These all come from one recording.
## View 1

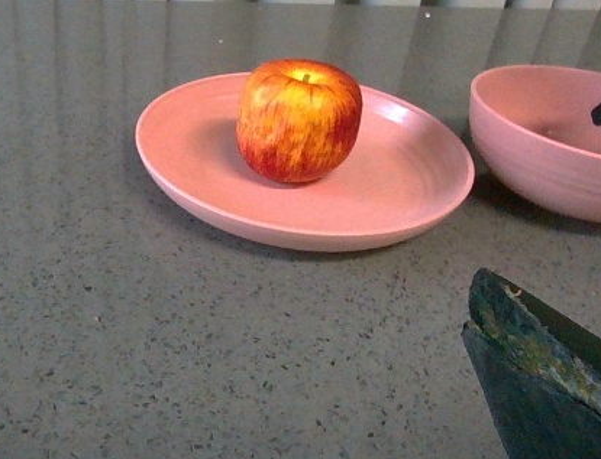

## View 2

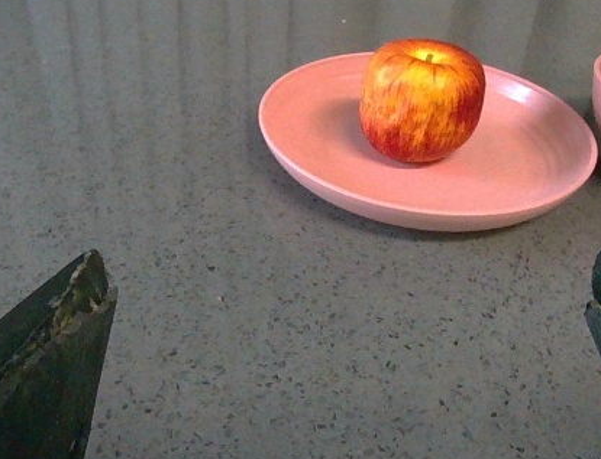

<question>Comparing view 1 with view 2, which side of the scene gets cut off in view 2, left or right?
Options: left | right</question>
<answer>right</answer>
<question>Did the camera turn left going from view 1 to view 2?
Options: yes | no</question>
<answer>yes</answer>
